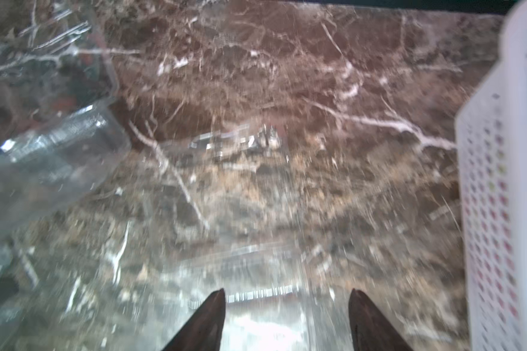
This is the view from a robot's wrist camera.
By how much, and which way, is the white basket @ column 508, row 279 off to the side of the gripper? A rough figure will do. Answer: right by 7 in
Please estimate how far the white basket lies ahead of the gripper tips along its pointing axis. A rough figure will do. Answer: 2 in
